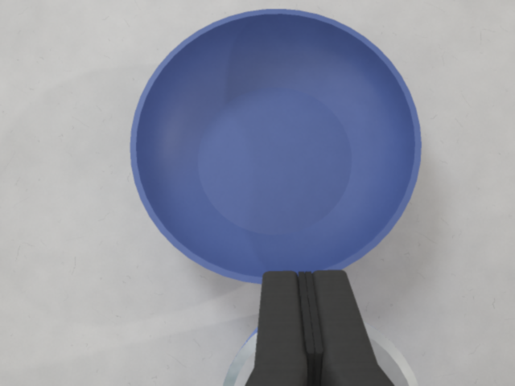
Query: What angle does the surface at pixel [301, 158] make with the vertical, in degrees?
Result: 90
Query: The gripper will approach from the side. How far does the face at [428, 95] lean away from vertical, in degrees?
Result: 90
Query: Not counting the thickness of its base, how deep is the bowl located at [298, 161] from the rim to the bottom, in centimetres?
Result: 4
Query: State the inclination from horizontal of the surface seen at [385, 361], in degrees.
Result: 0
